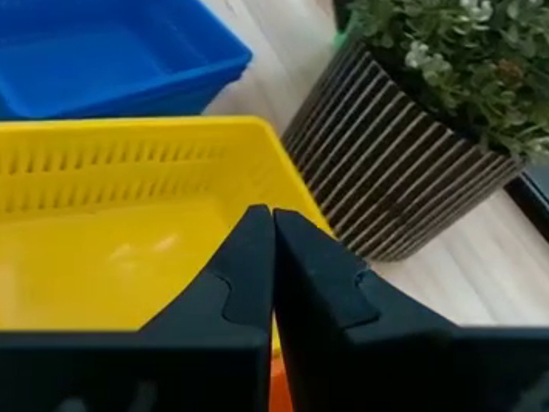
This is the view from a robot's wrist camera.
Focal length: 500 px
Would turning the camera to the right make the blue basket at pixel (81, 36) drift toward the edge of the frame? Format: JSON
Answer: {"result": "yes"}
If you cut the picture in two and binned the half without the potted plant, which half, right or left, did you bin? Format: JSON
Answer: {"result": "left"}
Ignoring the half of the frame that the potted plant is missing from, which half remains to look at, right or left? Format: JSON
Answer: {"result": "right"}
